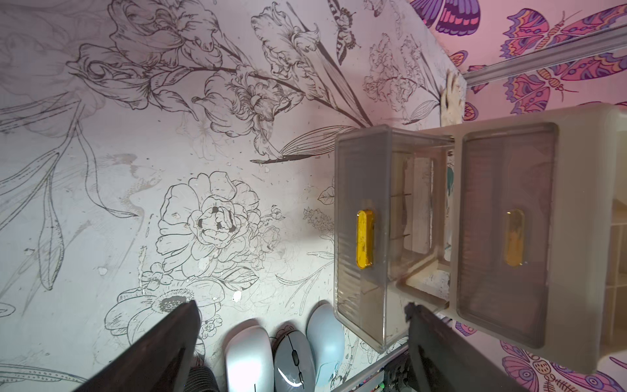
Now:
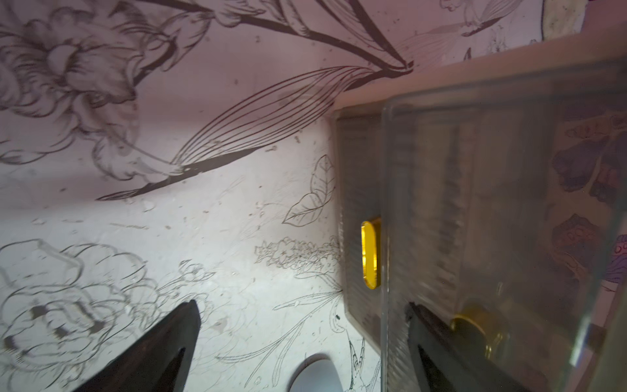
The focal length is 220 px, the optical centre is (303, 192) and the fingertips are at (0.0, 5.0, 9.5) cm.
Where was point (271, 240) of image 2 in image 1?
[311, 208]
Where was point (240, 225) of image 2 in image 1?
[299, 194]
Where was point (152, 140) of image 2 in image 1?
[275, 140]
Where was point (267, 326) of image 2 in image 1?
[302, 264]
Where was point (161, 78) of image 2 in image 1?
[283, 115]
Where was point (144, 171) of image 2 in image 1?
[269, 153]
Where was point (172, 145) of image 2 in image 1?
[281, 144]
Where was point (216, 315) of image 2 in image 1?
[281, 245]
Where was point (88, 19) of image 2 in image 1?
[266, 87]
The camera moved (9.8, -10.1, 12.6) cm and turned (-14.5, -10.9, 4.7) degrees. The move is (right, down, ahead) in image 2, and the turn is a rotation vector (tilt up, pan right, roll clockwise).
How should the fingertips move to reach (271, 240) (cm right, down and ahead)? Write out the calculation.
Match in image 1: (311, 208)
Lens distortion: small
With the camera's turn undone = (311, 208) rotated by (14.5, 10.9, -4.7) degrees = (353, 149)
Disparity in y = 149 - 240 = -91 px
Pixels from centre = 149 - 192 = -43 px
Depth = (focal length * move down - pixels from centre * move ahead) / disparity = (220 * (-10.1) - (-43) * 12.6) / (-91) = (-2222 - (-541.8)) / (-91) = -1680.2 / (-91) = 18.5 cm
Right of the camera ≈ -2.7 cm
Down from the camera ≈ 3.8 cm
From the fingertips = (right, down, depth) - fingertips = (-2.7, 3.8, 18.5) - (0.0, 5.0, 9.5) = (-2.7, -1.2, 9.0) cm
If I closed now, would that point be between the fingertips? no
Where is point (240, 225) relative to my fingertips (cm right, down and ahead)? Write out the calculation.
Match in image 1: (299, 194)
Lens distortion: small
With the camera's turn undone = (299, 194) rotated by (14.5, 10.9, -4.7) degrees = (340, 135)
Disparity in x = 340 - 240 = 100 px
Pixels from centre = 340 - 303 = 37 px
Depth = (focal length * move right - pixels from centre * move ahead) / disparity = (220 * 9.8 - 37 * 12.6) / 100 = (2156 - 466.2) / 100 = 1689.8 / 100 = 16.9 cm
Right of the camera = (x - centre x) * depth / focal length = (240 - 303) * 16.9 / 220 = -4.8 cm
Down from the camera = (y - centre y) * depth / focal length = (225 - 192) * 16.9 / 220 = 2.5 cm
From the fingertips = (right, down, depth) - fingertips = (-4.8, 2.5, 16.9) - (0.0, 5.0, 9.5) = (-4.8, -2.5, 7.4) cm
If I closed now, would that point be between the fingertips? no
